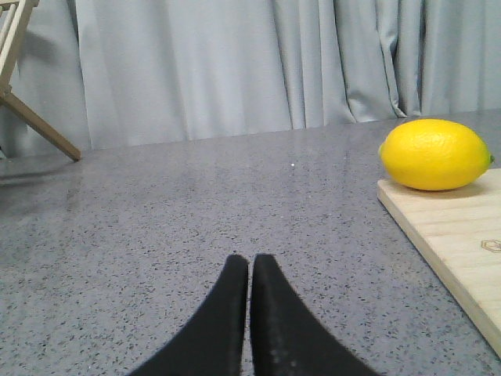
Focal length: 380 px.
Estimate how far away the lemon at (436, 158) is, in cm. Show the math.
Actual span ≈ 6.2 cm
Endpoints: (436, 119), (436, 190)
Span in the image = 190 − 119 = 71 px
Depth = focal length × actual span / span in the image = 380 × 6.2 / 71 = 33.2 cm
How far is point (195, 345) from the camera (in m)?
0.07
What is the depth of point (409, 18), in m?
0.63
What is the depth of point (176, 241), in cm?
35.6
